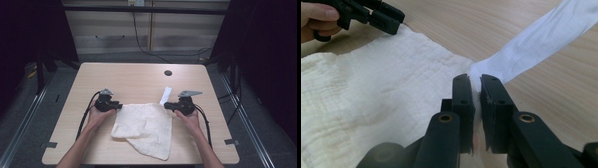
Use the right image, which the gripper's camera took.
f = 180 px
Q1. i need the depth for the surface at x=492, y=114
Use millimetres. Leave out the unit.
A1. 76

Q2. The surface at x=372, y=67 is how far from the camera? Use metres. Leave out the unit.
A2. 0.251

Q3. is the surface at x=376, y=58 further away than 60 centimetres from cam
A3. No.

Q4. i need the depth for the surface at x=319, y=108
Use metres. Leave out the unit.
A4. 0.220

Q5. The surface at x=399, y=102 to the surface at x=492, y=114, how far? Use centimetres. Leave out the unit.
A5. 14.4

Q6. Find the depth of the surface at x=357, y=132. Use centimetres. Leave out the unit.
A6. 19.2

